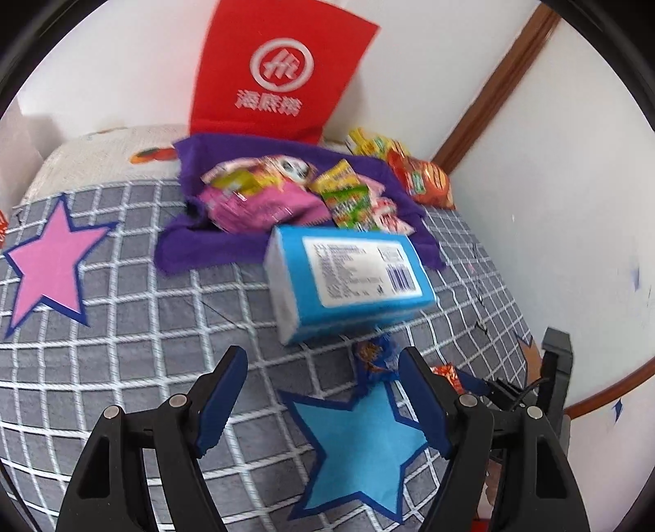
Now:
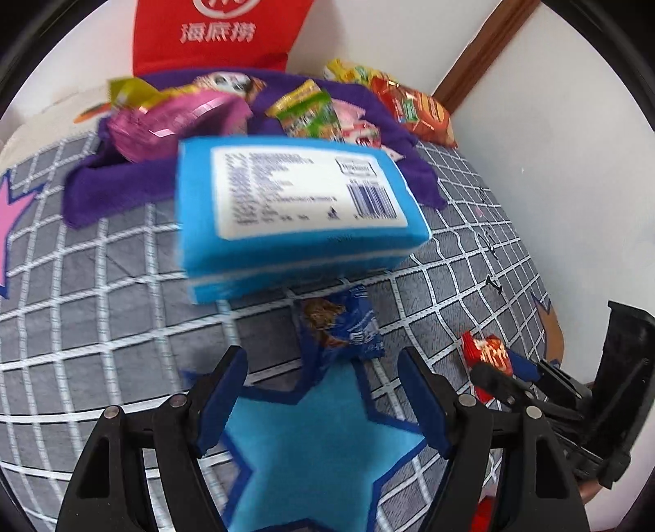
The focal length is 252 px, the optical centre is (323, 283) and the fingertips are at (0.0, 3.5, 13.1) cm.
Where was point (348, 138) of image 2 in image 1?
[375, 216]
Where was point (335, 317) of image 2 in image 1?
[376, 353]
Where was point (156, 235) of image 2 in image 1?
[247, 291]
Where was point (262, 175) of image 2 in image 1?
[339, 263]
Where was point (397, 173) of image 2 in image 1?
[415, 255]
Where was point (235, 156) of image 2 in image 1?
[319, 246]
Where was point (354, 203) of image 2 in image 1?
[391, 282]
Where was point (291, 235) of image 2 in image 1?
[360, 305]
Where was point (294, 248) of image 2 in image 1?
[360, 312]
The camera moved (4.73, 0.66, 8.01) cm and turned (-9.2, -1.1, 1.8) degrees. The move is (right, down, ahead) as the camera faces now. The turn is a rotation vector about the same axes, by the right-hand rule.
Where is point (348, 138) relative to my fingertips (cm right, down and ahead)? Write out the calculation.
Same point in image 1: (375, 216)
Lens distortion: noticeable, but triangulation still works here
Corrected for the turn = (375, 216) rotated by (9.2, 1.1, -1.8) degrees = (380, 168)
Shift in x = 380 - 348 = 32 px
Pixels from centre = 380 - 323 = 57 px
Depth = (focal length × move right - pixels from centre × move ahead) / shift = (252 × 4.73 - 57 × 8.01) / 32 = (1191.96 - 456.57) / 32 = 735.39 / 32 = 23.0 cm
Right of the camera ≈ 2.6 cm
Down from the camera ≈ -15.2 cm
Offset = (right, down, depth) - fingertips = (2.6, -15.2, 23.0) - (0.0, 3.5, 13.1) = (2.6, -18.7, 9.9) cm
Would the fingertips close on that exact spot? no
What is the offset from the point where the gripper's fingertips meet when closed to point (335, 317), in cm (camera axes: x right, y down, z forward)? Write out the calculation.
Same point in image 1: (376, 353)
Lens distortion: small
Corrected for the turn = (376, 353) rotated by (9.2, 1.1, -1.8) degrees = (381, 309)
Shift in x = 381 - 335 = 46 px
Pixels from centre = 381 - 323 = 58 px
Depth = (focal length × move right - pixels from centre × move ahead) / shift = (252 × 4.73 - 58 × 8.01) / 46 = (1191.96 - 464.58) / 46 = 727.38 / 46 = 15.8 cm
Right of the camera = (x - centre x) × depth / focal length = (335 - 323) × 15.8 / 252 = 0.8 cm
Down from the camera = (y - centre y) × depth / focal length = (317 - 283) × 15.8 / 252 = 2.1 cm
Offset = (right, down, depth) - fingertips = (0.8, 2.1, 15.8) - (0.0, 3.5, 13.1) = (0.8, -1.4, 2.7) cm
Would the fingertips close on that exact spot? no
